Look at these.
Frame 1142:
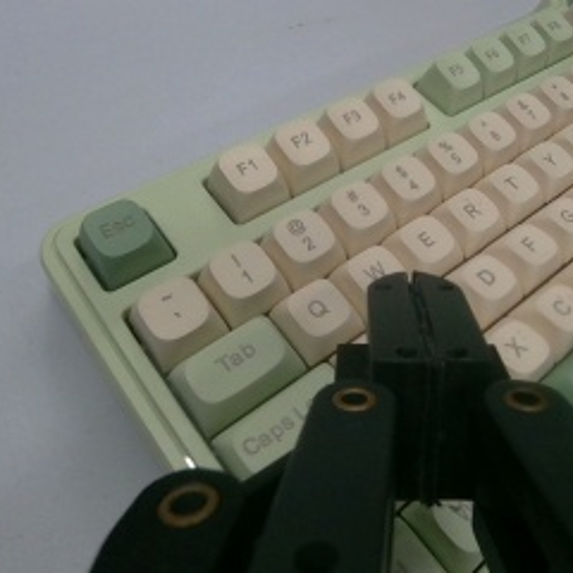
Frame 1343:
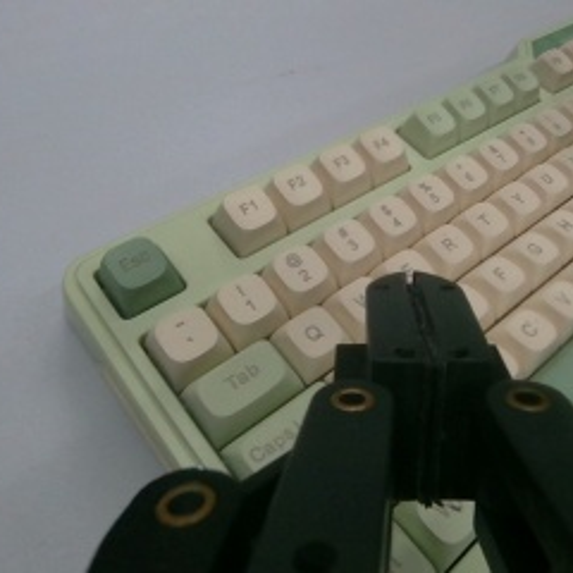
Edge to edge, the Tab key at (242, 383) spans 17 mm.
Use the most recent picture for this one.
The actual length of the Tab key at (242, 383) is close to 26 mm.
